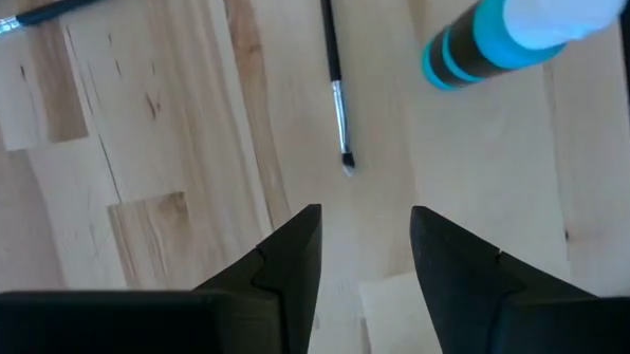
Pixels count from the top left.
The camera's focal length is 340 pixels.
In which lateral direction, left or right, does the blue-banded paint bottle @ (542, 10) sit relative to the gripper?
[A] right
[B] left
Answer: A
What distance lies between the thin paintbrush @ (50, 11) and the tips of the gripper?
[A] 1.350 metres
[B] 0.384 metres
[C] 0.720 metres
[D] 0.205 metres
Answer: D
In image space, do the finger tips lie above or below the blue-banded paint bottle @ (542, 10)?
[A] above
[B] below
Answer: B
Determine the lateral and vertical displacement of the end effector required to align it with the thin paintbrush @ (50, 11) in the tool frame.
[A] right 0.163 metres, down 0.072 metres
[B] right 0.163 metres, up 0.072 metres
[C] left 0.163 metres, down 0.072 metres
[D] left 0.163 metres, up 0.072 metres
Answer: D
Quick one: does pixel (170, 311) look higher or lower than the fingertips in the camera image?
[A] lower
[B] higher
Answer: A
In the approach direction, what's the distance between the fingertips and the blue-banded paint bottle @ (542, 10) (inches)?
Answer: 0.8 inches.
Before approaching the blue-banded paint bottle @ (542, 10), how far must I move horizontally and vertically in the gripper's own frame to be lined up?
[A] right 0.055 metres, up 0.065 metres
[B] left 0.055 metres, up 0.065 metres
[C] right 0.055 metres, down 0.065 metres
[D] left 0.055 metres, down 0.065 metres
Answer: A
